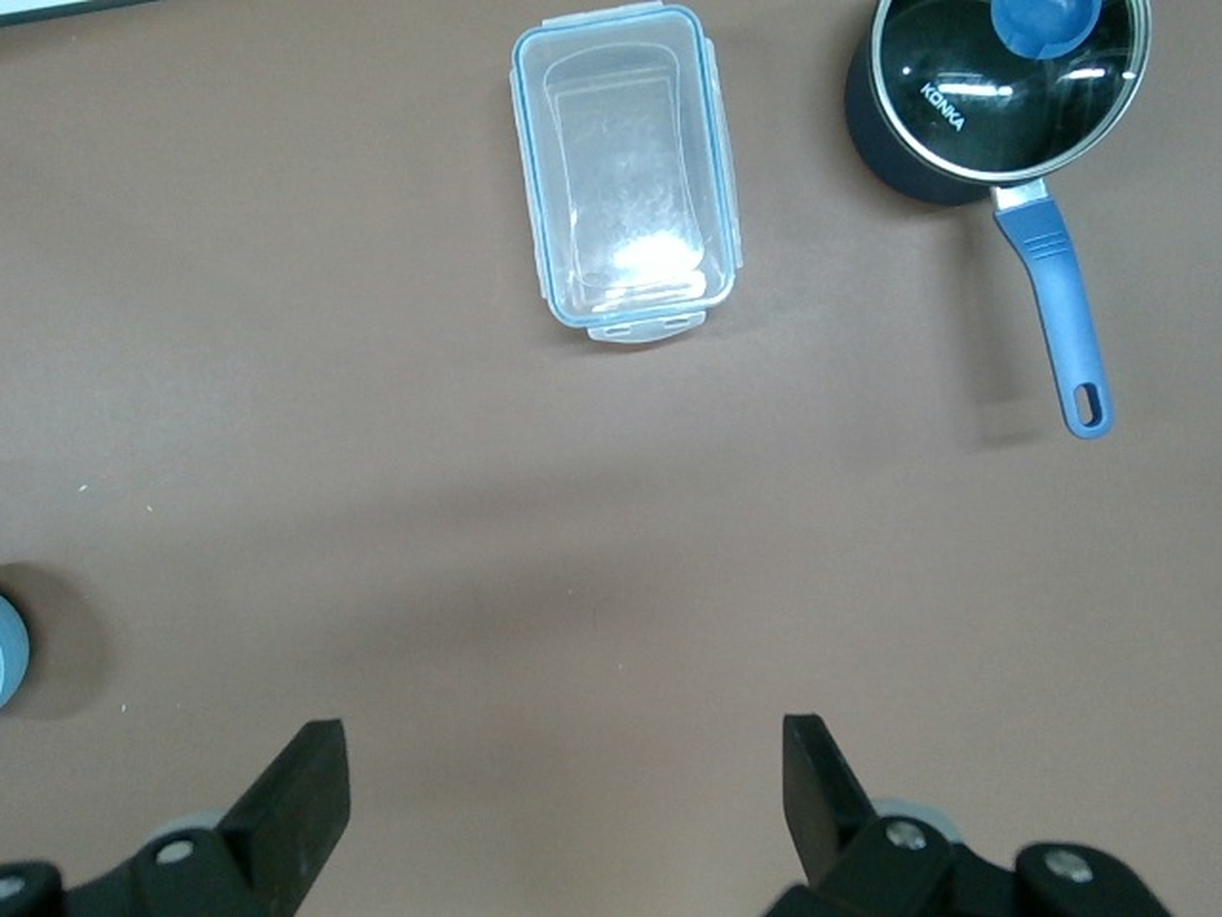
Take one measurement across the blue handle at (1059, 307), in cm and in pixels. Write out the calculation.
Real size ~ 16.2 cm
Edges: (1025, 204), (1103, 434)
Apparent size = sqrt((1103 - 1025)**2 + (434 - 204)**2) = 243 px
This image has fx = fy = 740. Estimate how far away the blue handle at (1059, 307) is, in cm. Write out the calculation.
Depth = focal length * real size / apparent size = 740 * 16.2 / 243 = 49.3 cm
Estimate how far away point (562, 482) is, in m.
0.601
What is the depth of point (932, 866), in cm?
9.7
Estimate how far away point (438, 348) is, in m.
0.595
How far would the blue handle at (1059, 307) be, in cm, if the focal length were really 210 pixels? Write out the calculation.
Depth = focal length * real size / apparent size = 210 * 16.2 / 243 = 14.0 cm
